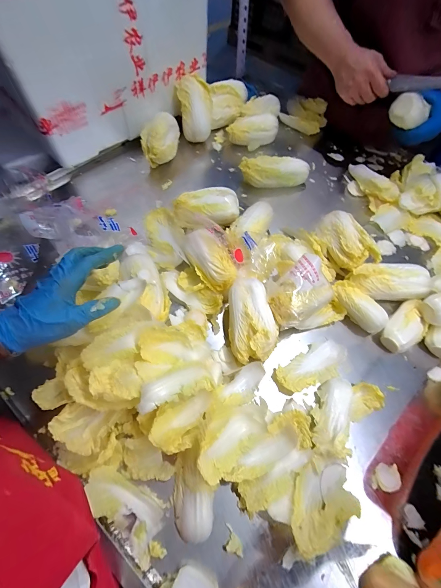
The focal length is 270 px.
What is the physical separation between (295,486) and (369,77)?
782 mm

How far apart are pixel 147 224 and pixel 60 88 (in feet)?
1.53

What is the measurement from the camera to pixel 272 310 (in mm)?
445

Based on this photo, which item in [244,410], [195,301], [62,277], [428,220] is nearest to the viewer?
[62,277]

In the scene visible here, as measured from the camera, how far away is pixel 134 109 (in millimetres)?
673

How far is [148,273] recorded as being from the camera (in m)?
0.45

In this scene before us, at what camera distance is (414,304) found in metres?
0.49

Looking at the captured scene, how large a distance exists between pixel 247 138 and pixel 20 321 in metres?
0.69

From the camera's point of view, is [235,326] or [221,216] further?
[221,216]

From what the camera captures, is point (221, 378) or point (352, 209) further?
point (352, 209)

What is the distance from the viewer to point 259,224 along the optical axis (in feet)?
1.77

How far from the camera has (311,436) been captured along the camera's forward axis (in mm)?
398

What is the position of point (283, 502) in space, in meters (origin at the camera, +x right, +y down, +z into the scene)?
(0.083, 0.275, 0.351)

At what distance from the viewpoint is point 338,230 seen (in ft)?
1.74

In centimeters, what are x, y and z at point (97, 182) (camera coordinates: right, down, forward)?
(-31.0, -28.1, 67.4)

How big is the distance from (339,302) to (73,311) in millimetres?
438

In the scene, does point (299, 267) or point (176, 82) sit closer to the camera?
point (299, 267)

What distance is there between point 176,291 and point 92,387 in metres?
0.21

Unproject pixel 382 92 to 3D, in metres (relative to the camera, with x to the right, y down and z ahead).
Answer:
(0.351, -0.439, 0.580)

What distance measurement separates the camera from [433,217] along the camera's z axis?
0.65m

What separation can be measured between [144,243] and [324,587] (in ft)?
1.95

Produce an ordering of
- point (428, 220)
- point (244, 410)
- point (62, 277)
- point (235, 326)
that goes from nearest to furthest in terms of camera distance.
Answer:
point (62, 277), point (244, 410), point (235, 326), point (428, 220)

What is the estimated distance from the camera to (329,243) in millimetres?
536
